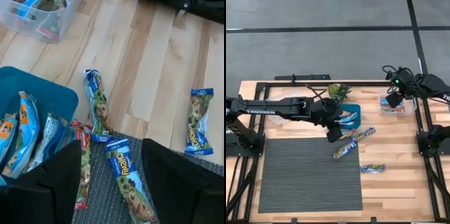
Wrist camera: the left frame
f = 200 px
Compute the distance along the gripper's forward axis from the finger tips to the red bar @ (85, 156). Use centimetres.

16.0 centimetres.

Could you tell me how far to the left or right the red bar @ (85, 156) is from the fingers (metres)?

0.023 metres to the left.

